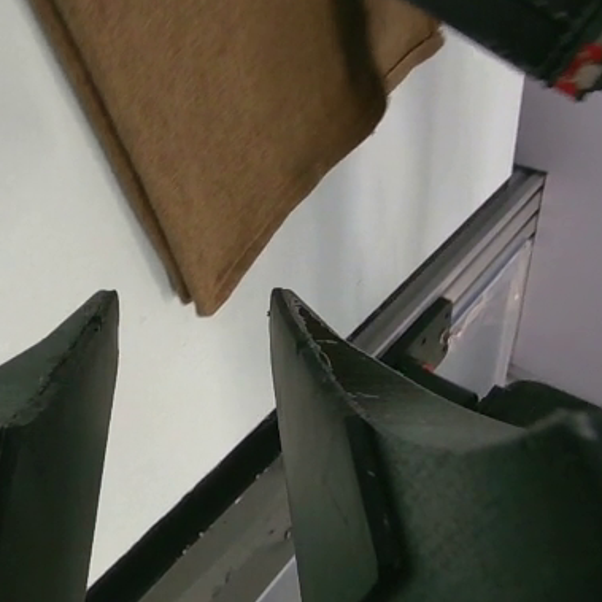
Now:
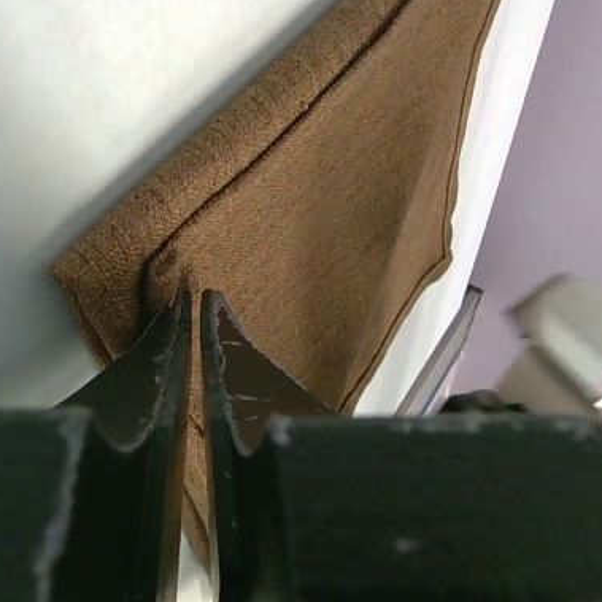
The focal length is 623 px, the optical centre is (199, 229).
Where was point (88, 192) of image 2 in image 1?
out of view
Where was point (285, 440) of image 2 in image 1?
on the gripper
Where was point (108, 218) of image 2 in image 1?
out of view
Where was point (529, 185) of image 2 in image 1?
hidden
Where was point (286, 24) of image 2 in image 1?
out of view
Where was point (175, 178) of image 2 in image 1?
out of view
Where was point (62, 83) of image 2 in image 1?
out of view
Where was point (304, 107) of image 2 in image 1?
out of view
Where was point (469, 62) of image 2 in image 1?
out of view
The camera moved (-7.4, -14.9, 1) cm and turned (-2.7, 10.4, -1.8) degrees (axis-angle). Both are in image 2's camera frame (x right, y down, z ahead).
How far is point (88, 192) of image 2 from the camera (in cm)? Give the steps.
Match in image 1: out of view, so can't triangulate
Depth by eye ≈ 11.6 cm
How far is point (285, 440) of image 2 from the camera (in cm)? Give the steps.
Match in image 1: it moves with the camera, so can't triangulate
Depth by eye ≈ 3.4 cm
